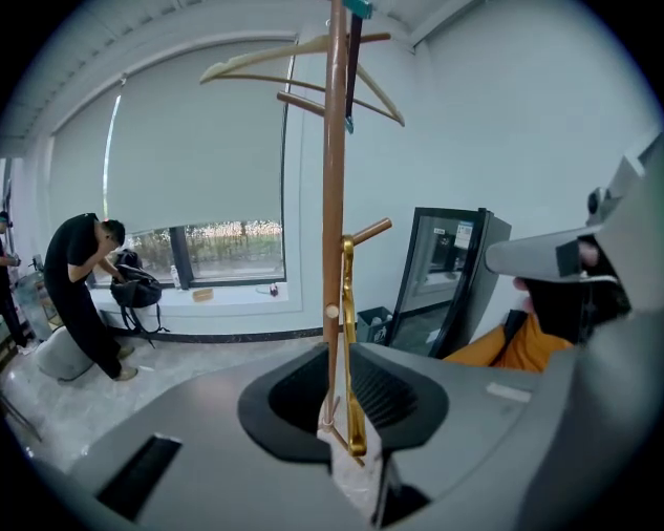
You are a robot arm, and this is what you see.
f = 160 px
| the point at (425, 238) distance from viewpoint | 72.9cm |
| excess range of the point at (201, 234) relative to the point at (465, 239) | 56.1cm |
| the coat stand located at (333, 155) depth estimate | 19.9cm |
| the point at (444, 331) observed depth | 62.1cm |
